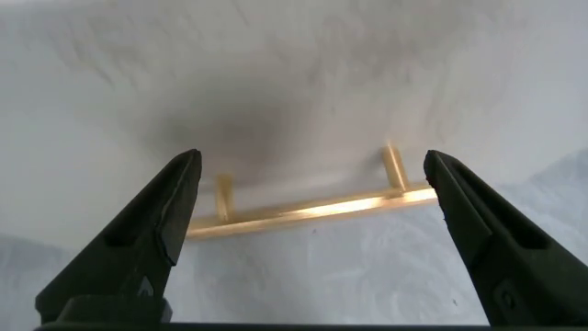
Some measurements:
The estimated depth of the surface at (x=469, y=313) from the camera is 51 cm.
